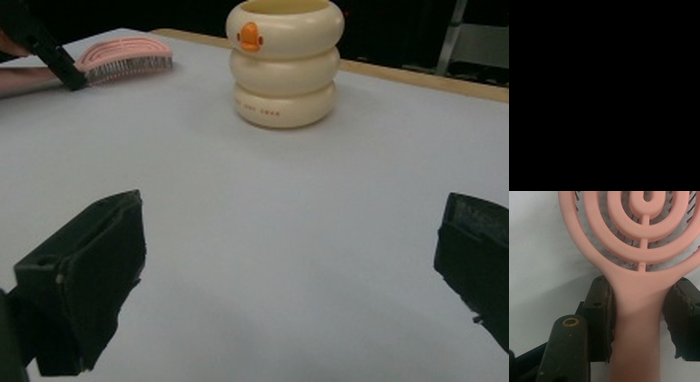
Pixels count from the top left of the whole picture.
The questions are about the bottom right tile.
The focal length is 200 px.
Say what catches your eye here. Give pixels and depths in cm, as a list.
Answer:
- pink hairbrush [647,243]: 7.5 cm

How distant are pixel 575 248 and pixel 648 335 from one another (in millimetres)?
65

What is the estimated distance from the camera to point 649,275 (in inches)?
3.02

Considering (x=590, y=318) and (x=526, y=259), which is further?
(x=526, y=259)

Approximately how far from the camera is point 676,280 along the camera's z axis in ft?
0.26

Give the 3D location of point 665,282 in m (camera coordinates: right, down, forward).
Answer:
(0.024, -0.002, 0.077)

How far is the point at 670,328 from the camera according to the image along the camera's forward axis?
0.08 m

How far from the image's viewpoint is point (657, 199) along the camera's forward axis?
7.3cm

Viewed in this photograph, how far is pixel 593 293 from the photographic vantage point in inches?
3.07

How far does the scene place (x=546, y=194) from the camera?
0.12m

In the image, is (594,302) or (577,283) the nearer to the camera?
(594,302)

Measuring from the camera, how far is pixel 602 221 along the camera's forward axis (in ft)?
0.25

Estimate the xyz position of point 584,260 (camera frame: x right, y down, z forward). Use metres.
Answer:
(-0.011, -0.015, 0.114)

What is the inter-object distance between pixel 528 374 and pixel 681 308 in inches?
2.23

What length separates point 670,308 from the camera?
0.268ft

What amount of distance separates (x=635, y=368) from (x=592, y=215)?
61mm

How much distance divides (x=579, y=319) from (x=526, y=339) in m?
0.06
